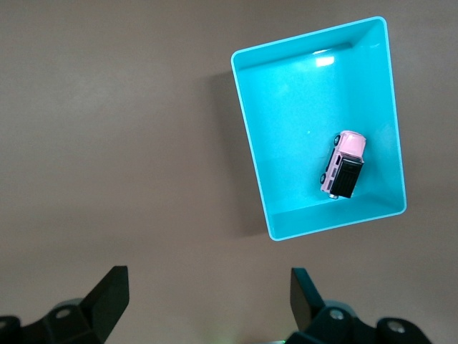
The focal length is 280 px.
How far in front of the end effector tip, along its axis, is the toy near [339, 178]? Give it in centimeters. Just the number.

35.2

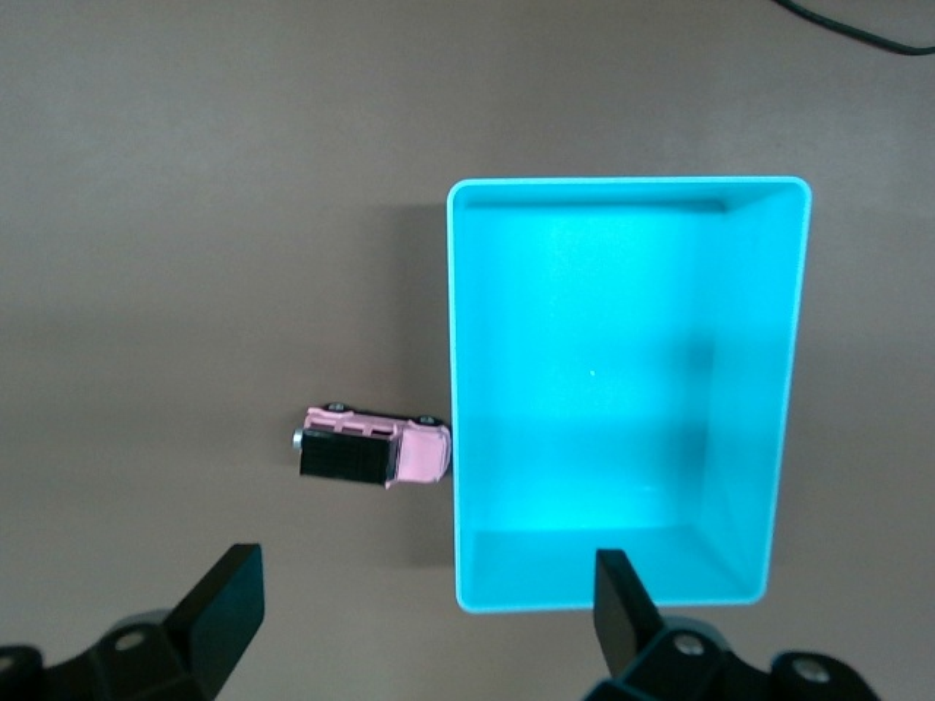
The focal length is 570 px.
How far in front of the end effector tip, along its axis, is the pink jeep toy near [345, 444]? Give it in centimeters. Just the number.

29.3

